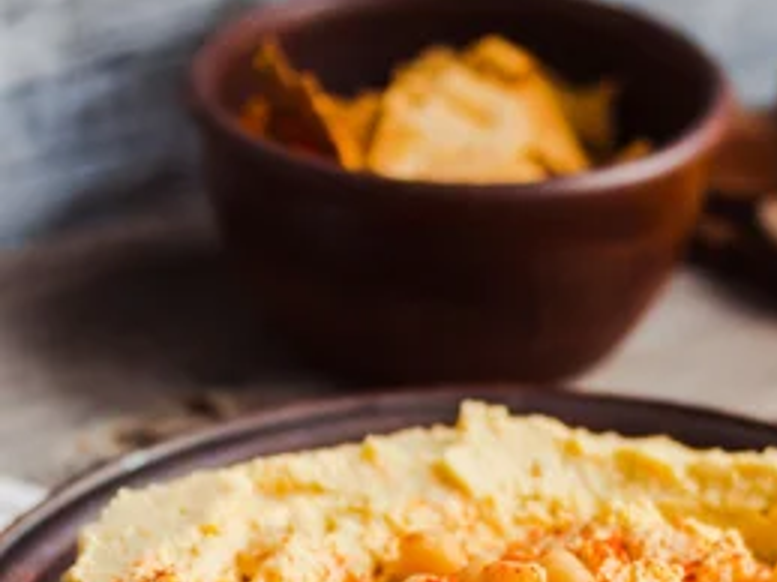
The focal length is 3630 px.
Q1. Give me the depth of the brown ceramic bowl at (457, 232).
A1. ~720 mm

